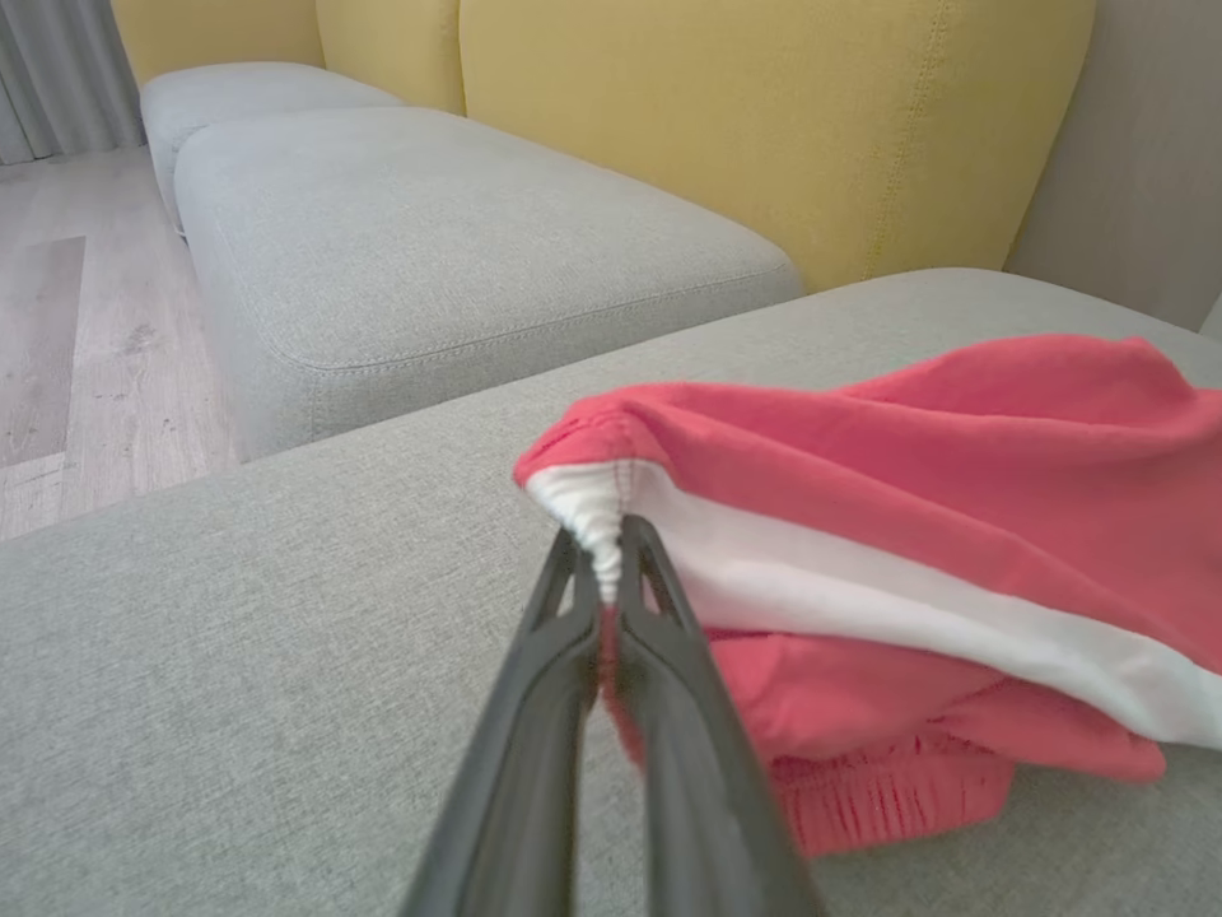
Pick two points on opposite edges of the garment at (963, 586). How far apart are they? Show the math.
Real size ≈ 11.9 cm
Endpoints: (923, 363), (1001, 798)
Size in pixels = √((1001 − 923)² + (798 − 363)²) = 442 px
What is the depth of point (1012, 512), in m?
0.178
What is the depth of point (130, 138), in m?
2.636
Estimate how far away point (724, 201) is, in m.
0.799
